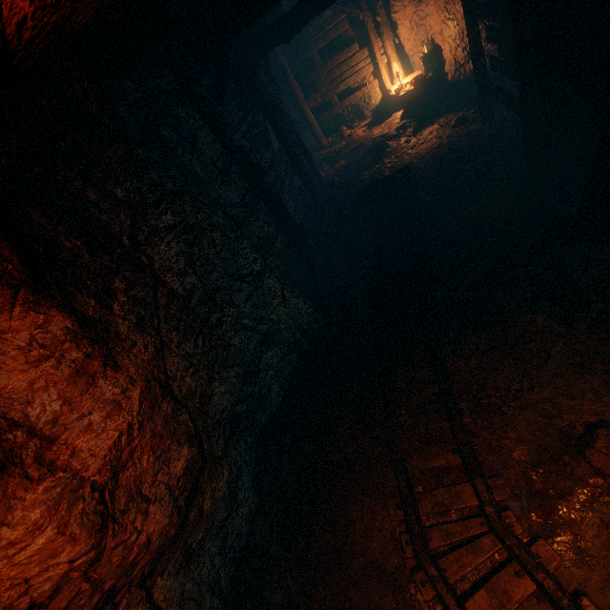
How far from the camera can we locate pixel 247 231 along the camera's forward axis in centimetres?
568

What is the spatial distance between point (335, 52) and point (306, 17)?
21.0ft

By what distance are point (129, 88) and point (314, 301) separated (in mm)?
4425

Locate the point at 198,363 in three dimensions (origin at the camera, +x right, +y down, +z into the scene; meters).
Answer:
(-1.35, 0.75, 3.89)

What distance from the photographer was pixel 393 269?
564 cm

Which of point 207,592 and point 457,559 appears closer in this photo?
point 457,559

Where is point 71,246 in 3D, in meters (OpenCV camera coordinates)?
(-2.09, -0.53, 2.74)

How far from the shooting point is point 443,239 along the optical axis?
18.2 ft

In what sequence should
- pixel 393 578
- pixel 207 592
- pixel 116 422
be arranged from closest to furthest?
1. pixel 116 422
2. pixel 393 578
3. pixel 207 592

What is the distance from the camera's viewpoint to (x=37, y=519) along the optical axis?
71.1 inches

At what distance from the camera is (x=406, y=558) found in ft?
9.83

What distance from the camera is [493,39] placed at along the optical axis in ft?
17.2

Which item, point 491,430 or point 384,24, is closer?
point 491,430

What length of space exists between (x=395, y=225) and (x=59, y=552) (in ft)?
21.8

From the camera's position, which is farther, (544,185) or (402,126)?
(402,126)

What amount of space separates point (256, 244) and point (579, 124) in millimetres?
5144

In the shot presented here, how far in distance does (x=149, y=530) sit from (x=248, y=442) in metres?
2.11

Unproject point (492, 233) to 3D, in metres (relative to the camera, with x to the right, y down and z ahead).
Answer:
(3.08, -1.17, 5.01)

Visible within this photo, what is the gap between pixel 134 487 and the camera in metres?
2.56

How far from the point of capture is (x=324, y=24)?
10.1m

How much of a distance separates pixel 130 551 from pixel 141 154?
4.15m

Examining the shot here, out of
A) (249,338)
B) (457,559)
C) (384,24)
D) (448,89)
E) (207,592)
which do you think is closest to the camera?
(457,559)

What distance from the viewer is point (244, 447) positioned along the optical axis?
4457mm
